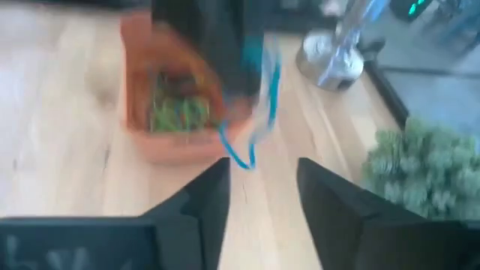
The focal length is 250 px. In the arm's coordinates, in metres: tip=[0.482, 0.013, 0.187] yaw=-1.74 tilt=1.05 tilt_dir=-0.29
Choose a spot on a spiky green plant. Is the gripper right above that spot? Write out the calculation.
Spiky green plant: pixel (422, 163)
Going straight down, the gripper lands at: (211, 265)
Gap right in the image: about 0.193 m
Gap up in the image: about 0.079 m
Image right, in the arm's axes = (cos(yaw), sin(yaw)) = (cos(-1.74), sin(-1.74)) = (-0.168, -0.986)
Image up, in the arm's axes = (-sin(yaw), cos(yaw)) = (0.986, -0.168)
Move = gap right * image right + gap up * image up = 0.193 * (-0.168, -0.986) + 0.079 * (0.986, -0.168) = (0.045, -0.204) m
New position = tip + move = (0.482, 0.013) + (0.045, -0.204) = (0.527, -0.191) m
Length of the move = sqrt(0.045^2 + (-0.204)^2) = 0.209 m
Lined up (within 0.02 m)? 0.209 >= 0.02, so no
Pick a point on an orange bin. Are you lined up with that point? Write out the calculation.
Orange bin: pixel (157, 49)
Going straight down, the gripper lands at: (211, 265)
Gap right in the image: about -0.109 m
Gap up in the image: about 0.279 m
Image right, in the arm's axes = (cos(yaw), sin(yaw)) = (cos(-1.74), sin(-1.74)) = (-0.168, -0.986)
Image up, in the arm's axes = (-sin(yaw), cos(yaw)) = (0.986, -0.168)
Move = gap right * image right + gap up * image up = -0.109 * (-0.168, -0.986) + 0.279 * (0.986, -0.168) = (0.293, 0.061) m
New position = tip + move = (0.482, 0.013) + (0.293, 0.061) = (0.775, 0.074) m
Length of the move = sqrt(0.293^2 + 0.061^2) = 0.299 m
Lined up (within 0.02 m)? 0.299 >= 0.02, so no
